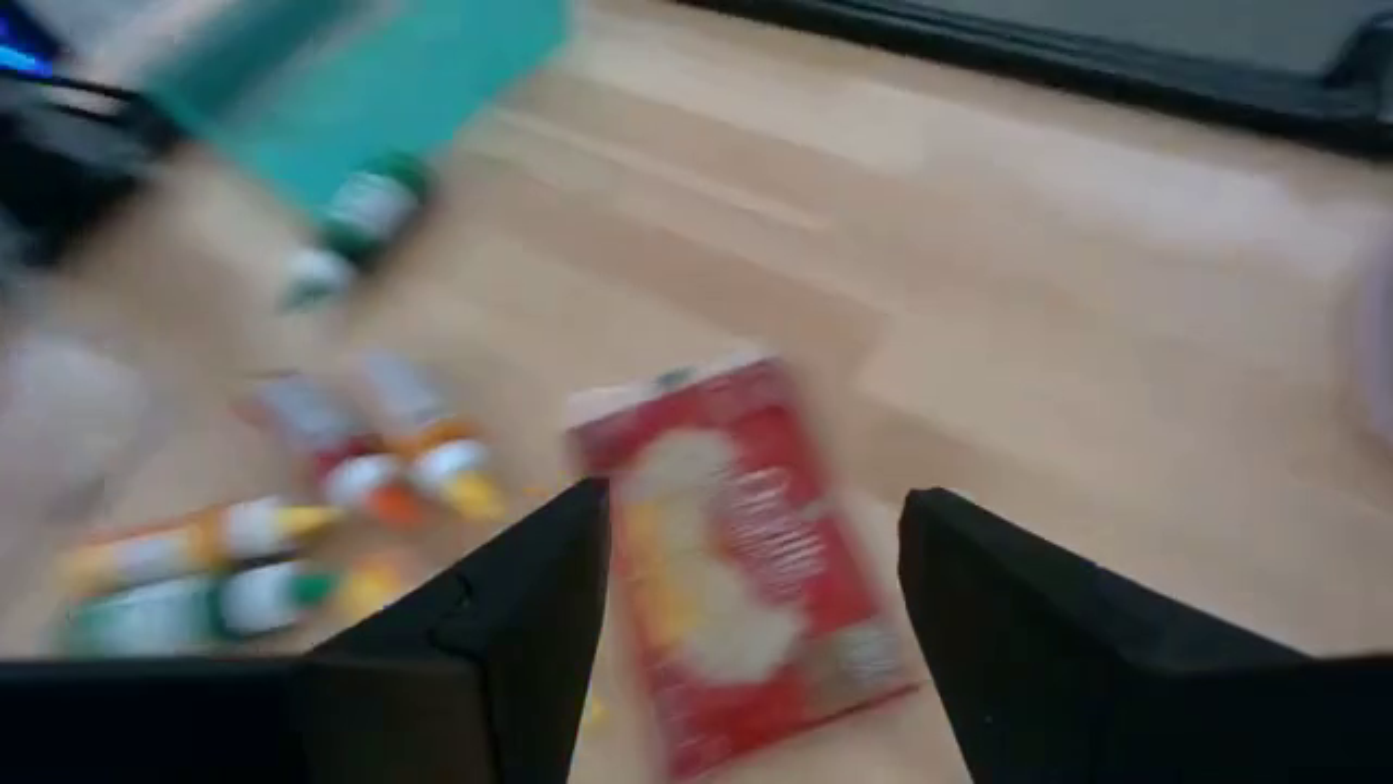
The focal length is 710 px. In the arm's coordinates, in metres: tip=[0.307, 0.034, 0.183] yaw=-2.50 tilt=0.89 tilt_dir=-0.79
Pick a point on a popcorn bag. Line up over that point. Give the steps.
Popcorn bag: at (767, 645)
Spot straight below the gripper: (805, 677)
Offset right in the picture ~ -0.014 m
Offset up in the picture ~ 0.012 m
Picture right, in the arm's axes = (cos(yaw), sin(yaw)) = (cos(-2.50), sin(-2.50)) = (-0.801, -0.598)
Picture up, in the arm's axes = (-sin(yaw), cos(yaw)) = (0.598, -0.801)
Move = offset right * picture right + offset up * picture up = -0.014 * (-0.801, -0.598) + 0.012 * (0.598, -0.801) = (0.018, -0.001) m
Target = tip + move = (0.307, 0.034) + (0.018, -0.001) = (0.325, 0.033) m
Length of the move = sqrt(0.018**2 + (-0.001)**2) = 0.018 m
Lined up before moving (within 0.02 m)? 0.018 < 0.02, so yes
